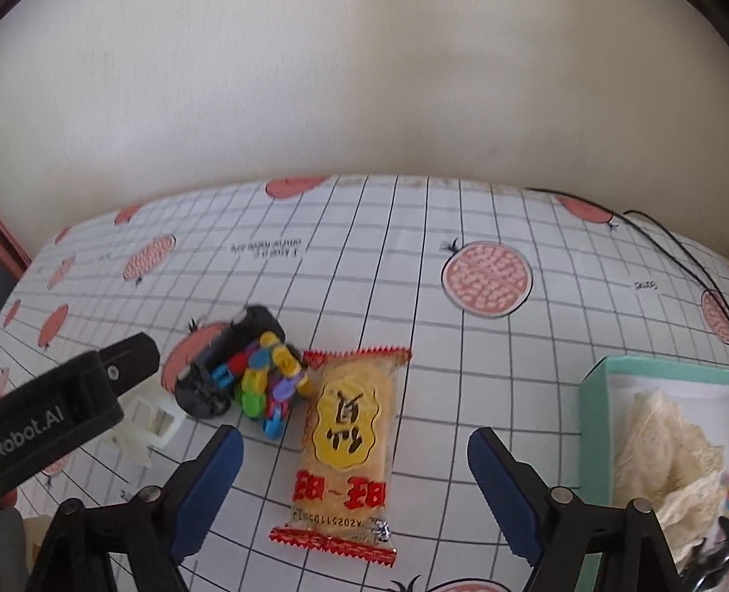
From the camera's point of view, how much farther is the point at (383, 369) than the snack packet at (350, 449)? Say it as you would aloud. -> Two centimetres.
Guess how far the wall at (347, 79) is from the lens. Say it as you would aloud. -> Twenty-nine centimetres.
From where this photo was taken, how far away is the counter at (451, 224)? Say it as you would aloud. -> Twenty-four centimetres.
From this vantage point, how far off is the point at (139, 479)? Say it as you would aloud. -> Fourteen centimetres.
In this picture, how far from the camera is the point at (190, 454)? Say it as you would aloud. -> Fifteen centimetres.
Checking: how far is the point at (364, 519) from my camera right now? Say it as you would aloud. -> Ten centimetres.
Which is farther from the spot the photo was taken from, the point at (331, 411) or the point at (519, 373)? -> The point at (519, 373).
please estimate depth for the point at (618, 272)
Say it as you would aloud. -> Twenty centimetres.
